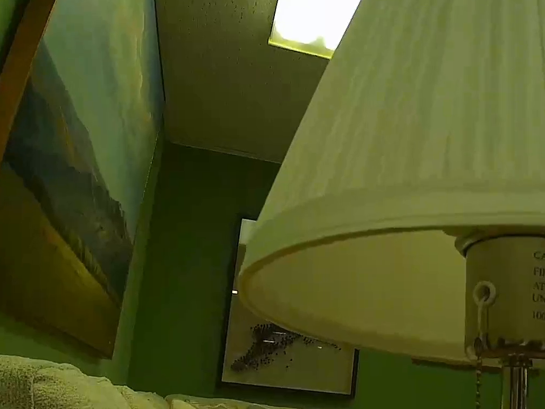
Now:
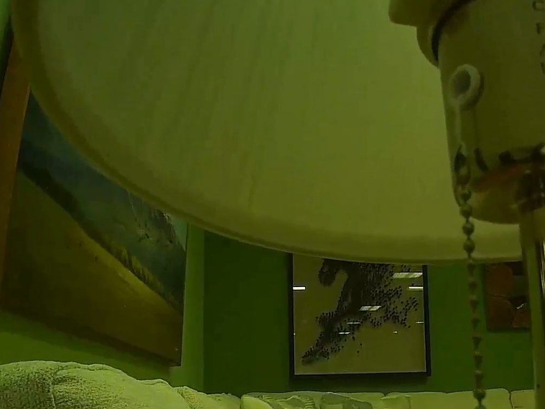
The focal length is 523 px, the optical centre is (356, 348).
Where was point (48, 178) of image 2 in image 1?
[27, 168]
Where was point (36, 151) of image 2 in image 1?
[22, 141]
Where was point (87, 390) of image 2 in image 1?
[62, 391]
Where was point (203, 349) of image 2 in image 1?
[131, 343]
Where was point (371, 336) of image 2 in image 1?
[301, 353]
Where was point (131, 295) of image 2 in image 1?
[80, 287]
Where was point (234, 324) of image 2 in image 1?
[169, 323]
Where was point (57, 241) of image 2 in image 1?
[26, 230]
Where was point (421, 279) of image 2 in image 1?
hidden
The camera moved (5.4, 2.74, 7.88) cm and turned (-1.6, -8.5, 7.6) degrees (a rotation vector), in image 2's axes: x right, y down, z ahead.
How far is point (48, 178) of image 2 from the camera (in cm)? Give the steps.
Match in image 1: (27, 168)
Lens distortion: too large to triangulate
Estimated depth ≈ 92.2 cm
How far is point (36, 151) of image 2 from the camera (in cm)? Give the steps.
Match in image 1: (22, 141)
Lens distortion: too large to triangulate
Estimated depth ≈ 86.4 cm
